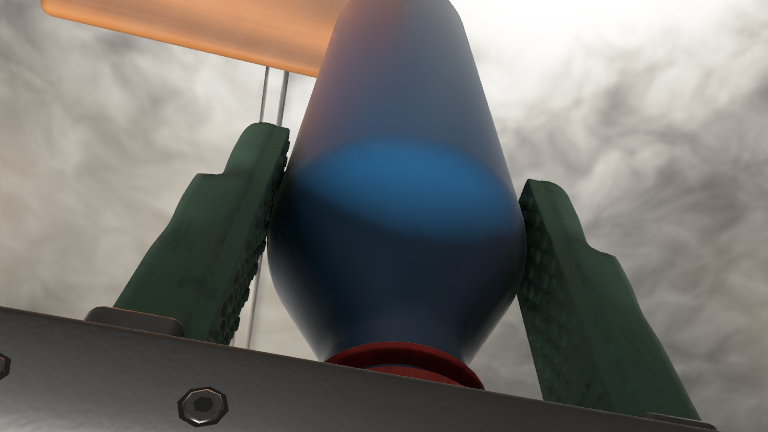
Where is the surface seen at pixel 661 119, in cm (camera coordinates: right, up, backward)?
(22.7, 7.9, -48.8)

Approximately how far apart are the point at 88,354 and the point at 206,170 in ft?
1.615

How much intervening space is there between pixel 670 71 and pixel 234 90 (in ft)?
1.143

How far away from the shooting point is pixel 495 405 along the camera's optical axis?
0.066 meters

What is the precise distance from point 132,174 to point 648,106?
1.466 ft

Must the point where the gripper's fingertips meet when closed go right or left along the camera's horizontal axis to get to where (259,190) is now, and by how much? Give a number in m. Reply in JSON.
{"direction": "left", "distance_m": 0.029}

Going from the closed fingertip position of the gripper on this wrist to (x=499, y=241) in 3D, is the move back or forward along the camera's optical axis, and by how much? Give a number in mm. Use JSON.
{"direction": "back", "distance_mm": 33}

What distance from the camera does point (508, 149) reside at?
1.667ft

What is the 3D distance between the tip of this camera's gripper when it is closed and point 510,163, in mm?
379

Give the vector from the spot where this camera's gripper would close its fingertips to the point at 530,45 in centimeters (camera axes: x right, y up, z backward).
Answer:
(10.9, 12.4, -30.9)

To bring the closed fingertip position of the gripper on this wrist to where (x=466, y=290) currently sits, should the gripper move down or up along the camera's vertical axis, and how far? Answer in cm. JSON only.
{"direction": "down", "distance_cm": 2.1}

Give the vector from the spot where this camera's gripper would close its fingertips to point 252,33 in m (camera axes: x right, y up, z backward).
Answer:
(-0.101, 0.127, -0.286)

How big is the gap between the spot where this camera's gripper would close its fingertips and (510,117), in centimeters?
36.2

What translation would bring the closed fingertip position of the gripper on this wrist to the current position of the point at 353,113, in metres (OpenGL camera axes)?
(-0.012, 0.016, 0.016)

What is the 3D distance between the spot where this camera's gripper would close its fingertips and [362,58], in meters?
0.042

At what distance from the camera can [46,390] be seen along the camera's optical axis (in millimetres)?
56

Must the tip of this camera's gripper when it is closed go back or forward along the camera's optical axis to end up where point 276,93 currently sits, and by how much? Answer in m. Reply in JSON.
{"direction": "forward", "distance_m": 0.328}

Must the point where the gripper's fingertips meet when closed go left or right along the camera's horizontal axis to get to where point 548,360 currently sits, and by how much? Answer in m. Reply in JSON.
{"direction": "right", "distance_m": 0.027}

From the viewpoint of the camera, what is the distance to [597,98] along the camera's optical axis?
481 millimetres

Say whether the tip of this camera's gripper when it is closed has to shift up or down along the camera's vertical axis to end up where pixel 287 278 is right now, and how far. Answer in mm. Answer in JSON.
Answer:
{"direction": "down", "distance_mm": 20}
